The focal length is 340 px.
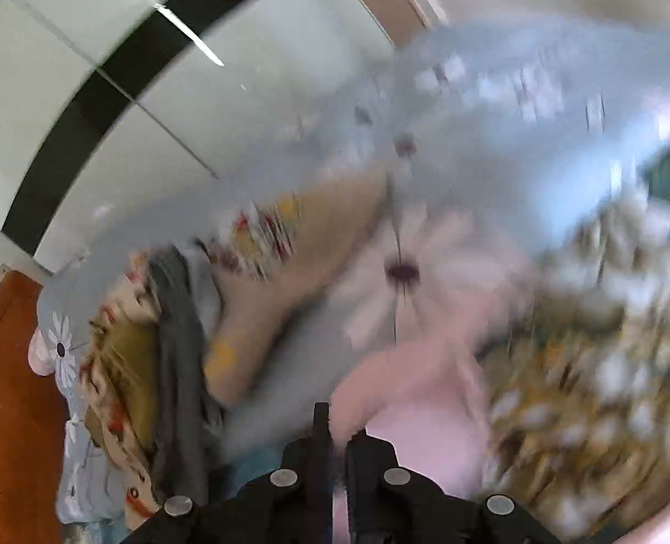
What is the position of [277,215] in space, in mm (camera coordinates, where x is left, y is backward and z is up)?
(75, -430, 75)

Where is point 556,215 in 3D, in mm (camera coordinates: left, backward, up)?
(-237, -301, 70)

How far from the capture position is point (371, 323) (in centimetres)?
34.0

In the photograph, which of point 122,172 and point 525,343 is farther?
point 122,172

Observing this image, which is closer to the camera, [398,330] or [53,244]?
[398,330]

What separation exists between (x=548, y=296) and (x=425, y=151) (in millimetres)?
282

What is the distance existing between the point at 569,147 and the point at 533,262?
0.511 ft

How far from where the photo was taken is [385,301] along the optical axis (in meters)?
0.342

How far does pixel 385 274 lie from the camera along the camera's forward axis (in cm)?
36.3

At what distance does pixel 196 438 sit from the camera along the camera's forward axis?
355mm

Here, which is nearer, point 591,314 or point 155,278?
point 591,314

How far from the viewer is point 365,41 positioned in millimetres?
1289

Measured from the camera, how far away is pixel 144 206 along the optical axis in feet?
4.755

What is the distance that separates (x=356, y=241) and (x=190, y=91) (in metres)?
1.304

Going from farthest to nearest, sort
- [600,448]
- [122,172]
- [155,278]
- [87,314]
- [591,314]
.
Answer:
1. [122,172]
2. [87,314]
3. [155,278]
4. [591,314]
5. [600,448]

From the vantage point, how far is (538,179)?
31.4cm

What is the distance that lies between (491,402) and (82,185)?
1.784 metres

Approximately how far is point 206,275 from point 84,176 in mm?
1406

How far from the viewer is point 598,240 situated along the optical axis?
10.96 inches

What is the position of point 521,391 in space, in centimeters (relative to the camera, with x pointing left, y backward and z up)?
(-16.6, -24.8, -10.0)

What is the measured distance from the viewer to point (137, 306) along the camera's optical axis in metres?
0.364

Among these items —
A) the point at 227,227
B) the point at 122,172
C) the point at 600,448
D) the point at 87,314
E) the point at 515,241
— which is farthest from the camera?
the point at 122,172
